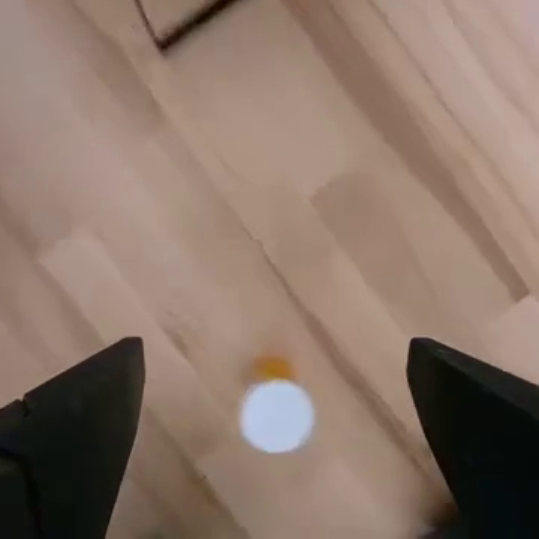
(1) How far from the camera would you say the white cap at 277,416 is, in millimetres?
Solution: Around 293 mm
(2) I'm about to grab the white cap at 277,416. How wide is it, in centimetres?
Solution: Around 4.3 cm
